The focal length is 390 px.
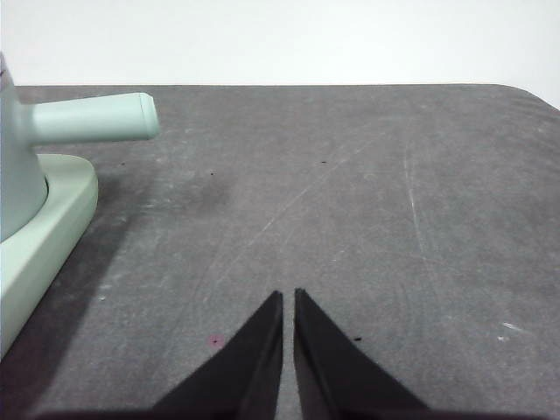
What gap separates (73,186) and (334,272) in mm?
205

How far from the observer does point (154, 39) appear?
64.5 cm

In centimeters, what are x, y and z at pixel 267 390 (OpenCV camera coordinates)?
(-0.4, 4.1, 9.0)

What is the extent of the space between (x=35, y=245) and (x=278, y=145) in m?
0.303

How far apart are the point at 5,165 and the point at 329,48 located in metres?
0.541

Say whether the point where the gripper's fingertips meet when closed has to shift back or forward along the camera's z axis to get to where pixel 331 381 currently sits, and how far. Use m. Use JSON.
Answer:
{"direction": "back", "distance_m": 0.049}

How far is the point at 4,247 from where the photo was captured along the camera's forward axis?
0.234 meters

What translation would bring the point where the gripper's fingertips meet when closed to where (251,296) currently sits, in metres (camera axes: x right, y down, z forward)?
(-0.026, 0.032, 0.156)

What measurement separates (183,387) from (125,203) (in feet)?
1.090

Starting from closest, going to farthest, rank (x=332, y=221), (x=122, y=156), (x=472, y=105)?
1. (x=332, y=221)
2. (x=122, y=156)
3. (x=472, y=105)

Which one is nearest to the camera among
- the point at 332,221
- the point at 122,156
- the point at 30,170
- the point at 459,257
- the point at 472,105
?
the point at 30,170

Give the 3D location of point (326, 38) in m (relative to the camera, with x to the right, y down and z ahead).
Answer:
(0.065, -0.279, 0.650)

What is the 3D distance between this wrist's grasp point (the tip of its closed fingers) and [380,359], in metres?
0.141

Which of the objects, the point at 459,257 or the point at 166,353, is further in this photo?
the point at 459,257

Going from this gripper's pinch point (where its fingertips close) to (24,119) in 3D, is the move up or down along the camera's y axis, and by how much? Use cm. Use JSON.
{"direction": "up", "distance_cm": 8.5}

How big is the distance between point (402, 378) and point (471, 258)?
0.432 ft

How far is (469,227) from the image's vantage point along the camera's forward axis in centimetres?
35.0

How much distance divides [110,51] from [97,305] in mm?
527

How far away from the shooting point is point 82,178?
30.4cm

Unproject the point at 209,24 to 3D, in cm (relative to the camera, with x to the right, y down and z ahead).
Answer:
(-12.4, -29.6, 63.4)

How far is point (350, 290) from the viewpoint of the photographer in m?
0.285

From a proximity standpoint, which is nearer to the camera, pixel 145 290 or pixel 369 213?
pixel 145 290

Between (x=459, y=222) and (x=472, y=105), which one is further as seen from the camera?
(x=472, y=105)

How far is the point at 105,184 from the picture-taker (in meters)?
0.404

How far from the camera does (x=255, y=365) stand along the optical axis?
79 mm

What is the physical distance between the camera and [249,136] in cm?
50.9

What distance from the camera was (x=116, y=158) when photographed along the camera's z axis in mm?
449
